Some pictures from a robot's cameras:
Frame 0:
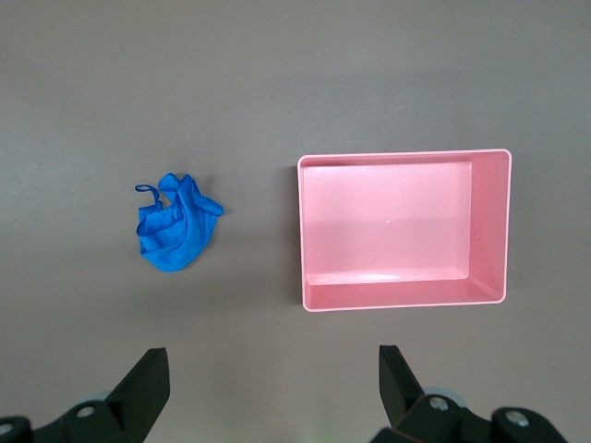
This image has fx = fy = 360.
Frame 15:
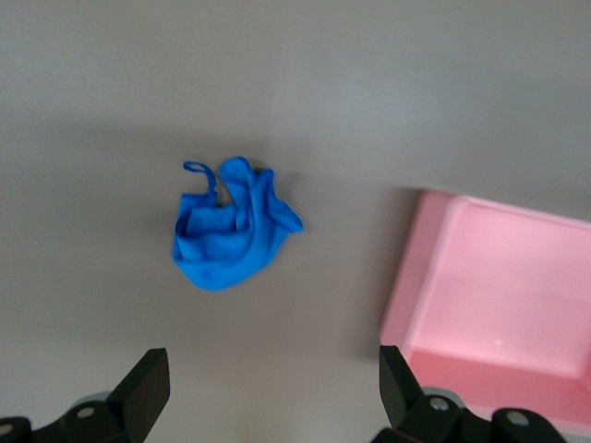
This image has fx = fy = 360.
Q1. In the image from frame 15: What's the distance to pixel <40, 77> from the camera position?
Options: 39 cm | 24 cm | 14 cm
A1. 39 cm

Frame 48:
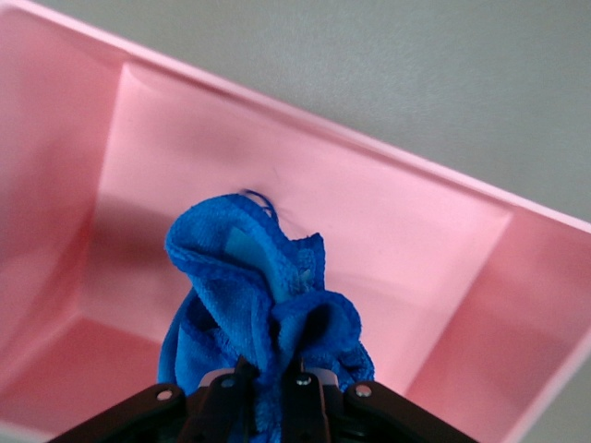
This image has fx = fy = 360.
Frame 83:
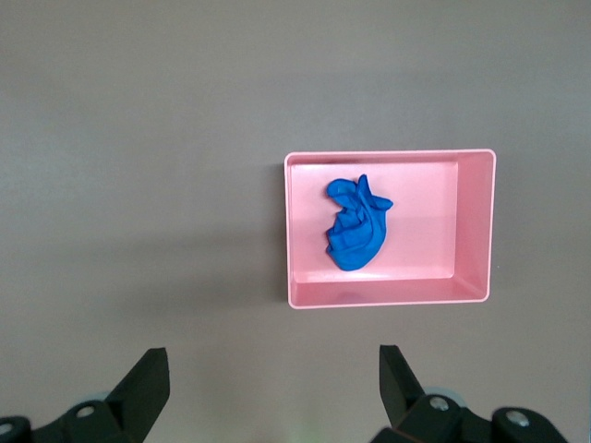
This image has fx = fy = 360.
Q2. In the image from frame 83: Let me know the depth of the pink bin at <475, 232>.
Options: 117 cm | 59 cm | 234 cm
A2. 59 cm

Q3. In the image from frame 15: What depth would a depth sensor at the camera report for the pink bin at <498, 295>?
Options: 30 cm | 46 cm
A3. 46 cm

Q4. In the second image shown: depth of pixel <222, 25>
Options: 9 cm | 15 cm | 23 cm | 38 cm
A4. 38 cm

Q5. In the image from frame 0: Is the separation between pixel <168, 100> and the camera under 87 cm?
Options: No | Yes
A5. Yes

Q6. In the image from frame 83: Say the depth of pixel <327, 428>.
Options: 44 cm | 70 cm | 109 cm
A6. 70 cm

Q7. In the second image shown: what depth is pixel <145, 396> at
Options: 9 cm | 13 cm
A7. 13 cm

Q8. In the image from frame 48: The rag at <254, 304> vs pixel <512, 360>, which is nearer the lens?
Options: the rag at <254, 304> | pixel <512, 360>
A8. the rag at <254, 304>

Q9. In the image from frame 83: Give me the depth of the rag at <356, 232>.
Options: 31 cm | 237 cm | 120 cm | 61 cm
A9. 61 cm

